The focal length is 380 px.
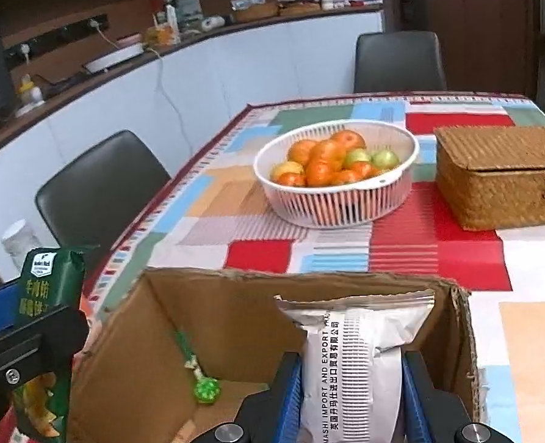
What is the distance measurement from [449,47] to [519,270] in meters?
2.087

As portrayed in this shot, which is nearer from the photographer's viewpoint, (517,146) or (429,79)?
(517,146)

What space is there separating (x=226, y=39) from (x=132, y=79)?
725 mm

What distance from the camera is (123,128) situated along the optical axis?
1319mm

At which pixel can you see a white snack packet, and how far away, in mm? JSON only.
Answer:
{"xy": [352, 378], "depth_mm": 95}

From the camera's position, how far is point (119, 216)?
904 millimetres

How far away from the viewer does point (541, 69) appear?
167.7 centimetres

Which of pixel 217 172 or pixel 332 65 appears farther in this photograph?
pixel 332 65

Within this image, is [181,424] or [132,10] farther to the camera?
[132,10]

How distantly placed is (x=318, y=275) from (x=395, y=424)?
144mm

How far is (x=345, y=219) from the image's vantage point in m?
0.512

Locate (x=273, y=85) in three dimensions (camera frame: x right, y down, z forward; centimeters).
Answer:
(-1.6, -73.2, 195.4)

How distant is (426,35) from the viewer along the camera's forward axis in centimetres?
141.5

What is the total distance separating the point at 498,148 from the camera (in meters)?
0.443

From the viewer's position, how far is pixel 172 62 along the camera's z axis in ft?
5.174

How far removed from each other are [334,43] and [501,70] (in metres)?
1.110

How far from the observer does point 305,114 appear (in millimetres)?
1004

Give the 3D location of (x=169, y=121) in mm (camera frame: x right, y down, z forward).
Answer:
(-463, -441, 1586)
